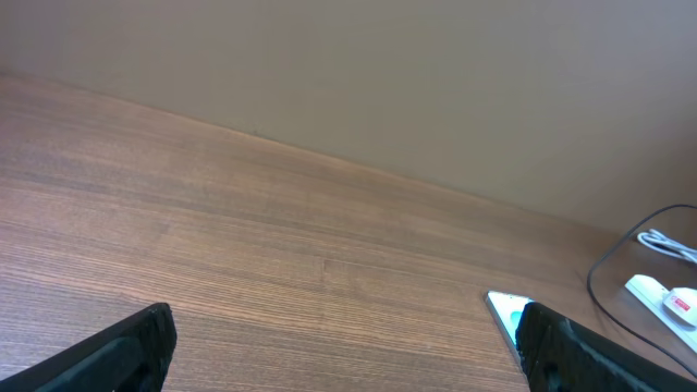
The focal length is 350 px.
Q: Estimate depth: the phone at pixel (x=506, y=304).
A: Approx. 415 millimetres
Q: how far left-right is the phone at pixel (x=506, y=304) relative to the hand
A: Right: 186 millimetres
